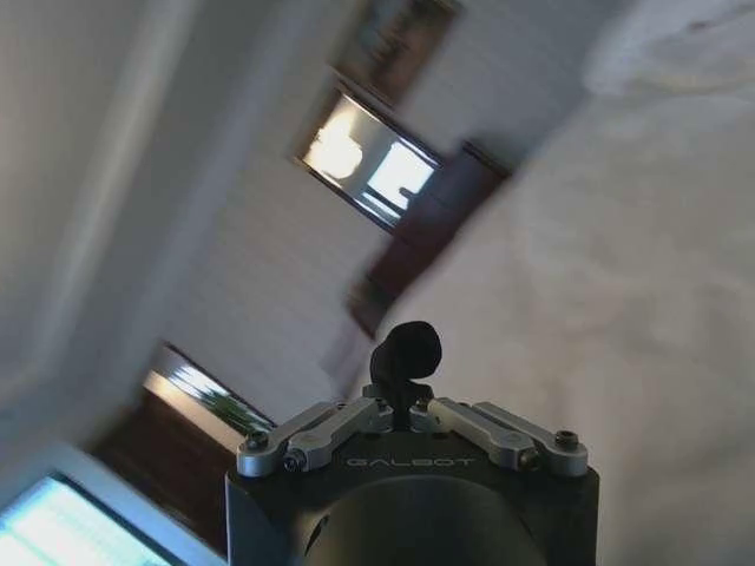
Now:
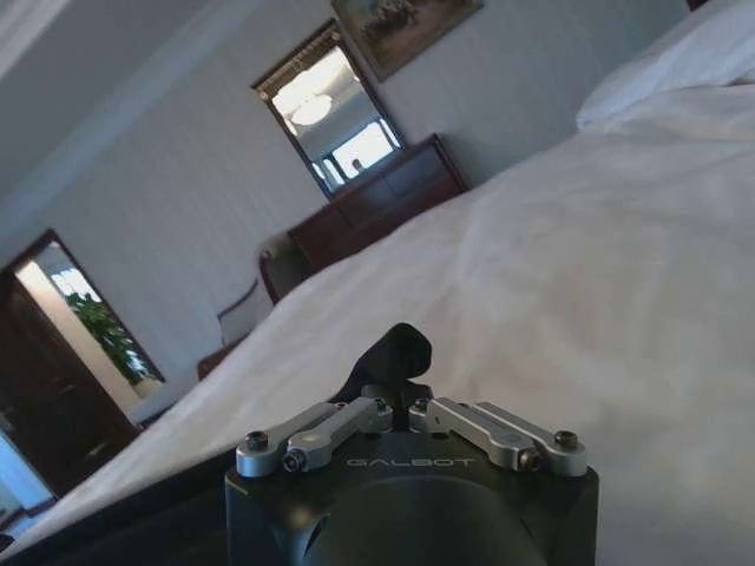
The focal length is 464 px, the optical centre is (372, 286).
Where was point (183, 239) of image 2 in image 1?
[276, 314]
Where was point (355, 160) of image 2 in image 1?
[401, 189]
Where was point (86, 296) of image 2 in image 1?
[214, 394]
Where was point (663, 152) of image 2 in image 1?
[645, 112]
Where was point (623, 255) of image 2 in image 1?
[629, 202]
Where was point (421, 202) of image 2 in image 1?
[473, 203]
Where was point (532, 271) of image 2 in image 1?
[575, 234]
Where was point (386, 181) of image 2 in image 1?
[437, 199]
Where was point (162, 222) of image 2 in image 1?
[253, 305]
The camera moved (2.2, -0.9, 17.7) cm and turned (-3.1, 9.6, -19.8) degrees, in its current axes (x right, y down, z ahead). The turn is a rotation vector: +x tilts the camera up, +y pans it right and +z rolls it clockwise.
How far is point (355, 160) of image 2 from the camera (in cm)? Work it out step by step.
In image 1: (401, 189)
Lens distortion: small
With the camera's turn undone = (401, 189) rotated by (3.1, -9.6, 19.8) degrees = (360, 166)
Disparity in y = 166 - 160 = 6 px, too small to triangulate
Depth by eye ≈ 331.5 cm
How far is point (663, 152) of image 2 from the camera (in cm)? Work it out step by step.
In image 1: (645, 112)
Lens distortion: small
With the camera's turn undone = (645, 112) rotated by (3.1, -9.6, 19.8) degrees = (596, 183)
Disparity in x = 596 - 663 = -67 px
Pixels from centre = 596 - 372 = 224 px
Depth = (focal length × move right - pixels from centre × move ahead) / disparity = (464 × 2.2 - 224 × 17.7) / (-67) = (1020.8 - 3964.8) / (-67) = -2944 / (-67) = 43.9 cm
